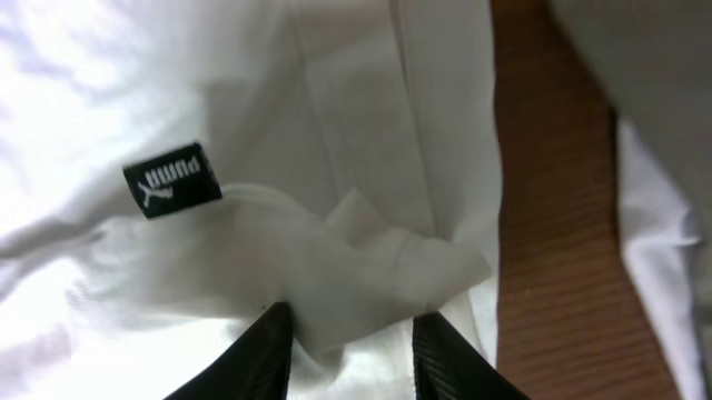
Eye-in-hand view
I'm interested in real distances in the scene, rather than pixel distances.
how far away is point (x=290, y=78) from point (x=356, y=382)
around 0.099 meters

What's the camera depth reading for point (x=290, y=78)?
around 0.097 meters

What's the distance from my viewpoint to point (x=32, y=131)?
around 0.097 meters

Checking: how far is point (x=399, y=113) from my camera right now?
around 0.101 meters

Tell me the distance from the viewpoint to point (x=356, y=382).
around 0.121 meters

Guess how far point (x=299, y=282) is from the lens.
around 0.106 meters

